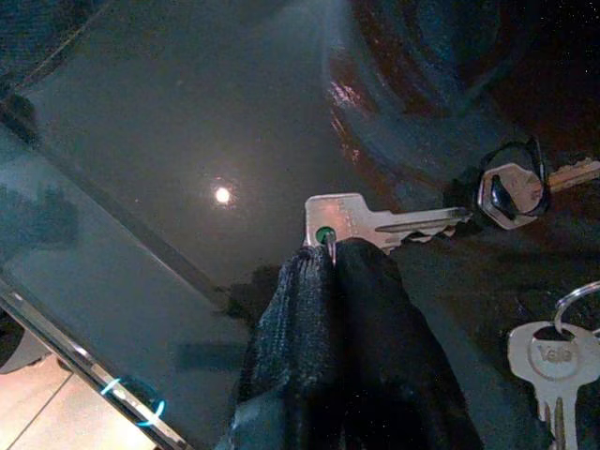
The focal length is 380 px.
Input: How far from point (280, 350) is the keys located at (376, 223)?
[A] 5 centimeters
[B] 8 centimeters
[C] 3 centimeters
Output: [B] 8 centimeters
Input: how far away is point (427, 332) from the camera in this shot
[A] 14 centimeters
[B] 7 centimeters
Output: [B] 7 centimeters
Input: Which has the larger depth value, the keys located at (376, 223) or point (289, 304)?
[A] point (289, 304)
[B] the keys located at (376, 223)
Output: [B] the keys located at (376, 223)
